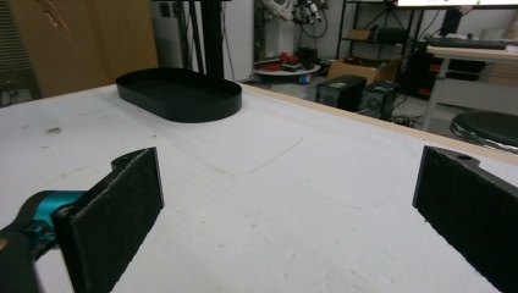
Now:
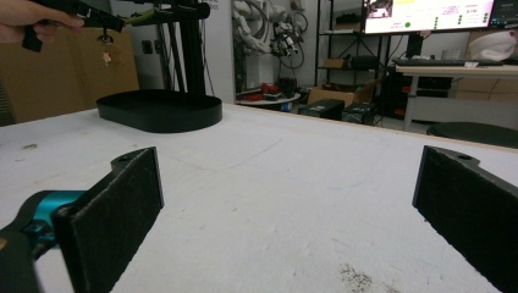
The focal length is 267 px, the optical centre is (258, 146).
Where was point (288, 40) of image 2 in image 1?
[312, 7]
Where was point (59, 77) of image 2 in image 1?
[77, 41]
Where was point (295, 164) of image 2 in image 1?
[315, 172]
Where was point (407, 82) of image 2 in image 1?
[436, 61]
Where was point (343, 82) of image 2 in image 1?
[367, 56]
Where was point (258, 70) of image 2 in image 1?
[278, 38]
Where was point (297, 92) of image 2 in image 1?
[317, 63]
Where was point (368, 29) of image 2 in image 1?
[401, 2]
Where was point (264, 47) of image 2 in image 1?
[286, 13]
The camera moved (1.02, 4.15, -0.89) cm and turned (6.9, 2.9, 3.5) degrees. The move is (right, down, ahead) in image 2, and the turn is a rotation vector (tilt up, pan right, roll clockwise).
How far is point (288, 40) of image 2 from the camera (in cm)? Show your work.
In image 1: (312, 7)
Lens distortion: small
Without the rotation = (312, 7) rotated by (-6.9, -2.9, -3.5) degrees = (289, 44)
Parallax in y = 44 - 40 = 4 px, too small to triangulate
Estimated depth: about 292.7 cm
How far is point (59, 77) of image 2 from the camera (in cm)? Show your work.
In image 1: (77, 41)
Lens distortion: small
Without the rotation = (77, 41) rotated by (-6.9, -2.9, -3.5) degrees = (59, 85)
Parallax in y = 85 - 77 = 8 px, too small to triangulate
Estimated depth: about 150.5 cm
